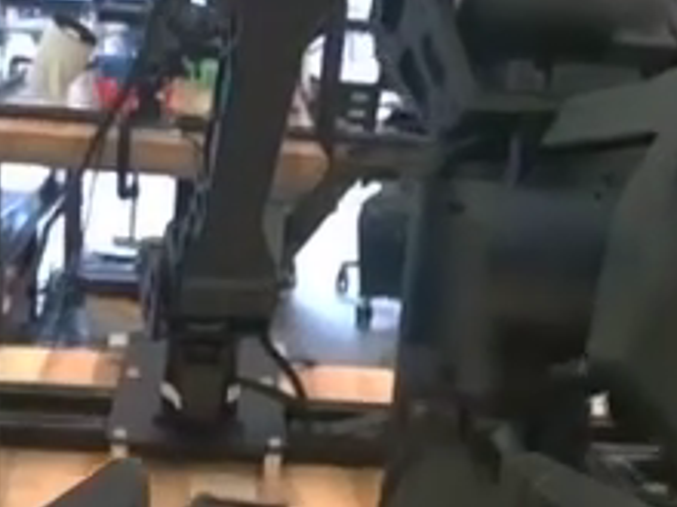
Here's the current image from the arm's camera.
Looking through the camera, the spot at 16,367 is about 80.0 cm away.
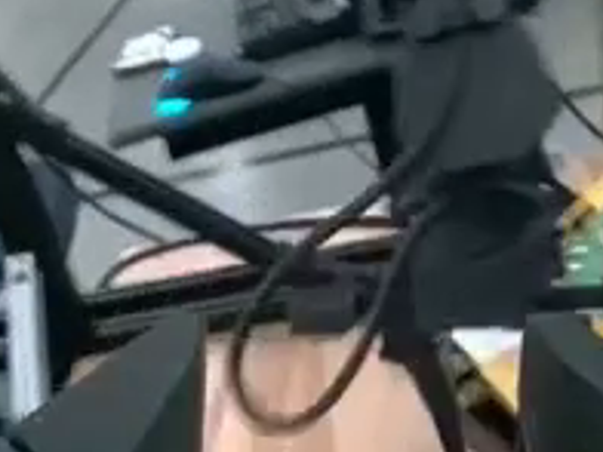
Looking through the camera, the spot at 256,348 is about 79.5 cm away.
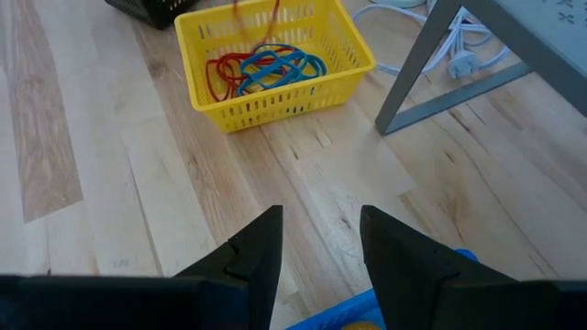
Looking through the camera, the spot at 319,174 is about 26.5 cm away.
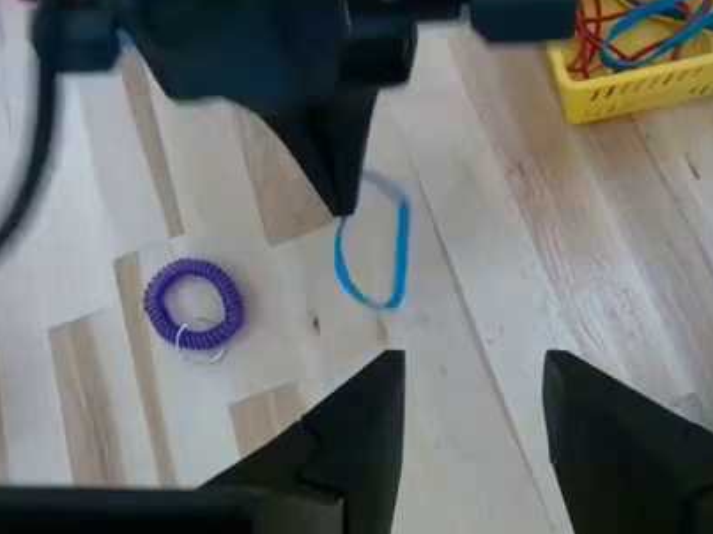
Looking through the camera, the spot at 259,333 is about 31.0 cm away.
